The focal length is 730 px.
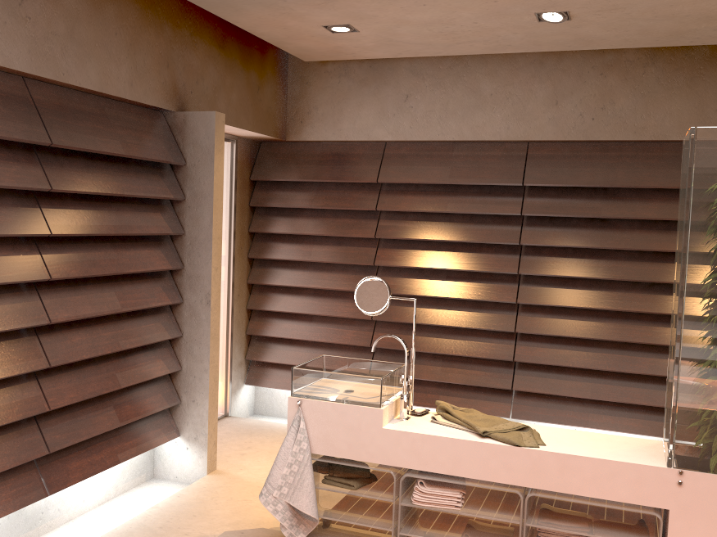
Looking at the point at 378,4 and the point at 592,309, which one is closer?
the point at 378,4

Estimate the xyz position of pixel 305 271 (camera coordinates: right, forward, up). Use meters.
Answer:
(-0.38, 5.24, -0.02)

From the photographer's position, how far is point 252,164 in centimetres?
534

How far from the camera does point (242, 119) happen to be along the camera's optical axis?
4.67 metres

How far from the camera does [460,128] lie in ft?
15.8

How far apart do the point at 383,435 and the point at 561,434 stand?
2.37 feet

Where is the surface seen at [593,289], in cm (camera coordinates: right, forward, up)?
(148, 455, -13)

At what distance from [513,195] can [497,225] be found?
0.22m

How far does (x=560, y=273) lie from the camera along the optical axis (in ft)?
15.0

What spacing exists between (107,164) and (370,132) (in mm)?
2046

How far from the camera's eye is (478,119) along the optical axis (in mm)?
4771

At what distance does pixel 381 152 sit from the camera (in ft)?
16.6

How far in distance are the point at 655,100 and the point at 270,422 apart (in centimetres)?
329

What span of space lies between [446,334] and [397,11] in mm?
2175

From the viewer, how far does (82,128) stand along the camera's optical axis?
3300 mm

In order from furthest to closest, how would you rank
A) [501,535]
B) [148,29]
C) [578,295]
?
1. [578,295]
2. [148,29]
3. [501,535]

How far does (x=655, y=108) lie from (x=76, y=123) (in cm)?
328

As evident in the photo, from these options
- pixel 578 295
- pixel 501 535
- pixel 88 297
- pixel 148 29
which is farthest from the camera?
pixel 578 295

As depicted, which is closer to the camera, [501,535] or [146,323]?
[501,535]

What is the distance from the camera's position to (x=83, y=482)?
3623 mm

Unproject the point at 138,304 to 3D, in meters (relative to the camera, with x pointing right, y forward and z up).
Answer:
(-1.11, 3.68, -0.18)

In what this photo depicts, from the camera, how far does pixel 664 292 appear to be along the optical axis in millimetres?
4413

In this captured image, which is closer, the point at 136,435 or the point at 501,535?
the point at 501,535
